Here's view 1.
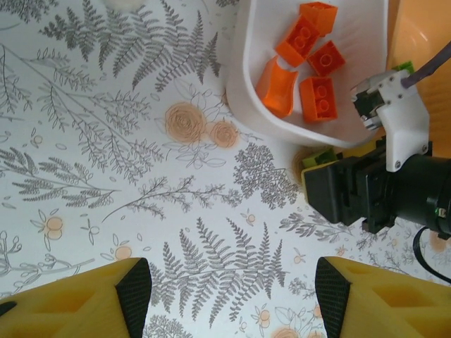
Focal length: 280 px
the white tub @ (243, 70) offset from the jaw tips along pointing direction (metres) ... 0.164
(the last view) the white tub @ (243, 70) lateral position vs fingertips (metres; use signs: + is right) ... 0.010
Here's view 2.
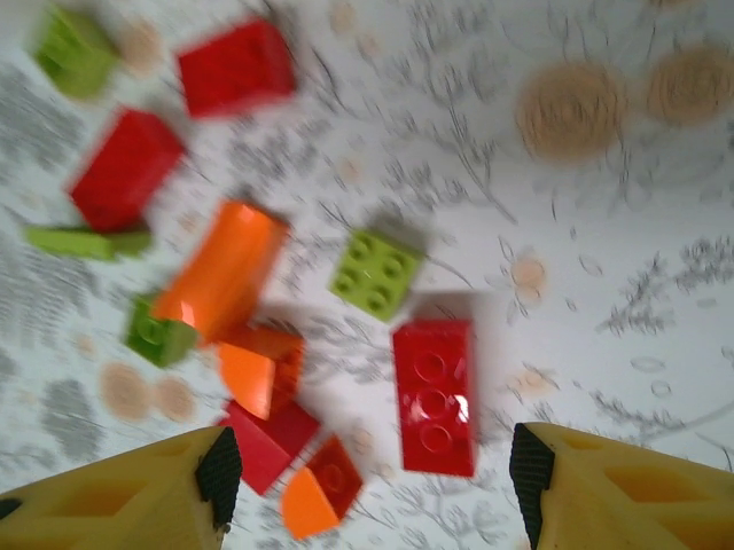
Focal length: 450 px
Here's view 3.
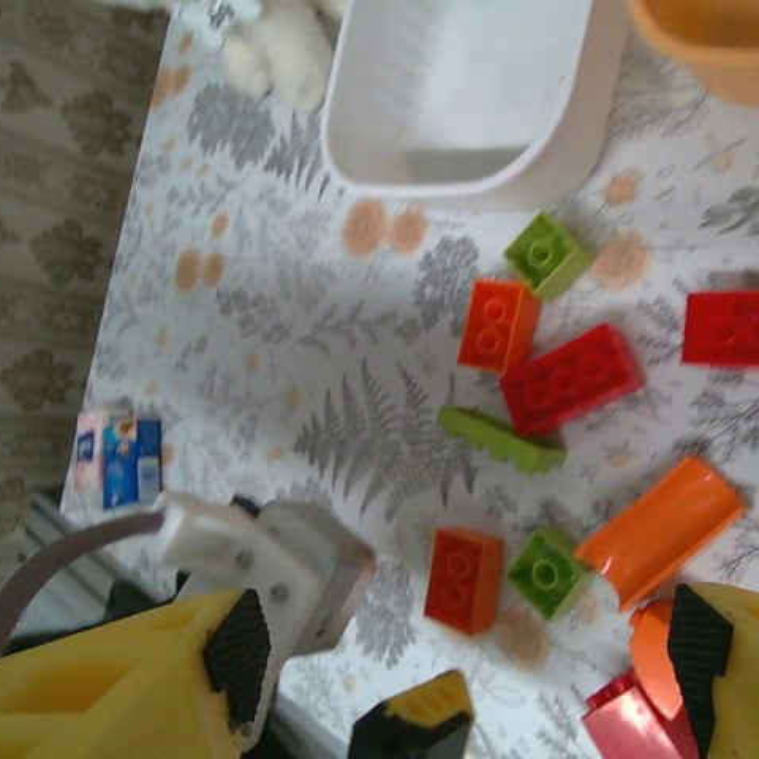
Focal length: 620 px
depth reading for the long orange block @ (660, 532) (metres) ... 0.264
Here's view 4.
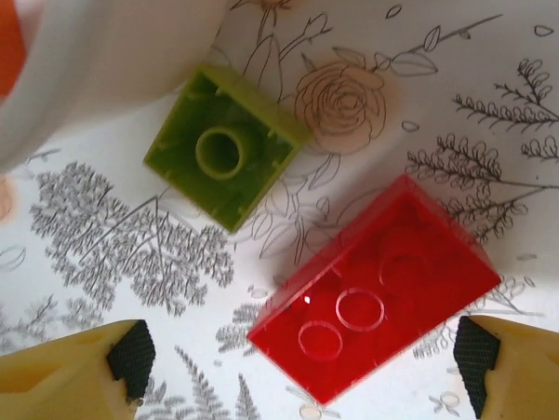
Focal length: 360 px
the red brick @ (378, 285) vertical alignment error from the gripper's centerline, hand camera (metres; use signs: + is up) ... 0.012
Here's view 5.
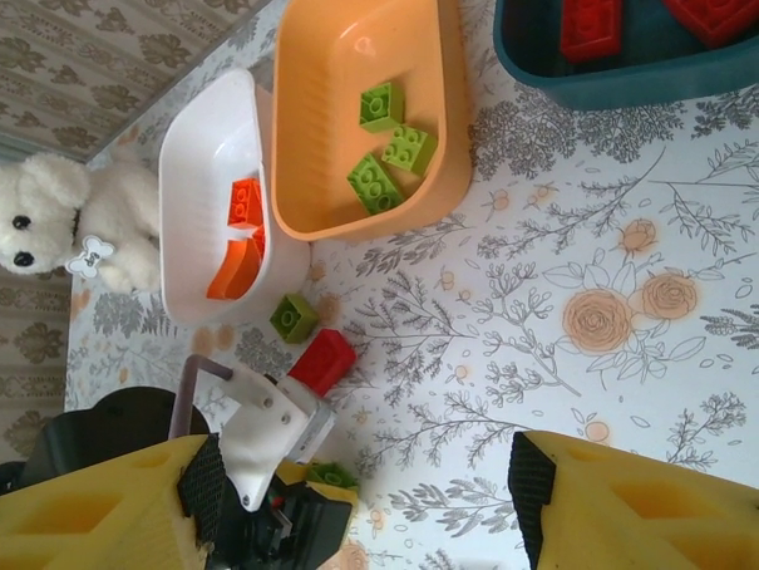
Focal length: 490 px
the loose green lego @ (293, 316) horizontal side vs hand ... left
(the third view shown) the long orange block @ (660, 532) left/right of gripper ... right
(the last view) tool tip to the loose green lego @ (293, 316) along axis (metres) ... 0.305
